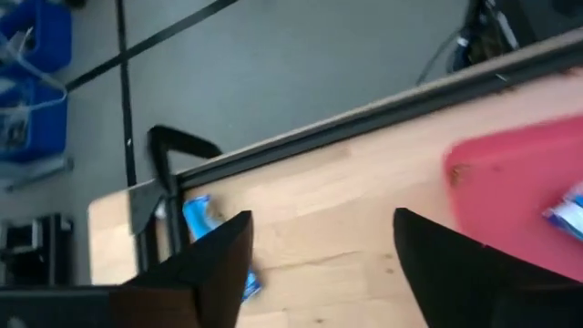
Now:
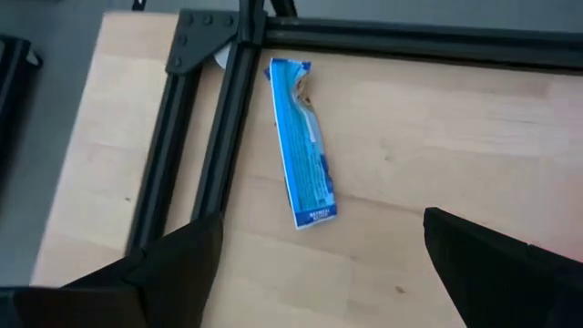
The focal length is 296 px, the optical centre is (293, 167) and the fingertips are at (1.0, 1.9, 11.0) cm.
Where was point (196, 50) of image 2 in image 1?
[144, 213]
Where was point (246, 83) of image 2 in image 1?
[181, 221]
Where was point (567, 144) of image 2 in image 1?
[368, 184]
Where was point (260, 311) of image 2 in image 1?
out of view
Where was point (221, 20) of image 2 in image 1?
[151, 188]
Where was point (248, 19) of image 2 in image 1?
[162, 183]
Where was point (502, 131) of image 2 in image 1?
[333, 189]
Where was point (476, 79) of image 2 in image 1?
[309, 161]
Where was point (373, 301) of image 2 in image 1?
out of view
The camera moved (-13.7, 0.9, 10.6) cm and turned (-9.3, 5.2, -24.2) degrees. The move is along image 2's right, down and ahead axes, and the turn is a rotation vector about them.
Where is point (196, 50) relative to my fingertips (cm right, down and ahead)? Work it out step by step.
Match in image 1: (144, 213)
Lens distortion: small
Corrected for the turn = (144, 213) rotated by (9.3, -5.2, 24.2) degrees = (112, 93)
Shift in x = 112 − 196 = -84 px
Pixels from centre = 112 − 293 = -181 px
Depth = (focal length × move right − pixels from centre × move ahead) ÷ shift = (296 × (-13.7) − (-181) × 10.6) ÷ (-84) = (-4055.2 − (-1918.6)) ÷ (-84) = -2136.6 ÷ (-84) = 25.4 cm
Right of the camera = (x − centre x) × depth ÷ focal length = (196 − 293) × 25.4 ÷ 296 = -8.3 cm
Down from the camera = (y − centre y) × depth ÷ focal length = (50 − 167) × 25.4 ÷ 296 = -10.0 cm
Offset = (right, down, depth) − fingertips = (-8.3, -10.0, 25.4) − (1.0, 1.9, 11.0) = (-9.3, -11.9, 14.4) cm
Would the fingertips close on that exact spot? no
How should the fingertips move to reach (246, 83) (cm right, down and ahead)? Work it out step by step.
Match in image 1: (181, 221)
Lens distortion: small
Corrected for the turn = (181, 221) rotated by (9.3, -5.2, 24.2) degrees = (147, 117)
Shift in x = 147 − 246 = -99 px
Pixels from centre = 147 − 293 = -146 px
Depth = (focal length × move right − pixels from centre × move ahead) ÷ shift = (296 × (-13.7) − (-146) × 10.6) ÷ (-99) = (-4055.2 − (-1547.6)) ÷ (-99) = -2507.6 ÷ (-99) = 25.3 cm
Right of the camera = (x − centre x) × depth ÷ focal length = (246 − 293) × 25.3 ÷ 296 = -4.0 cm
Down from the camera = (y − centre y) × depth ÷ focal length = (83 − 167) × 25.3 ÷ 296 = -7.2 cm
Offset = (right, down, depth) − fingertips = (-4.0, -7.2, 25.3) − (1.0, 1.9, 11.0) = (-5.0, -9.1, 14.3) cm
Would the fingertips close on that exact spot? no
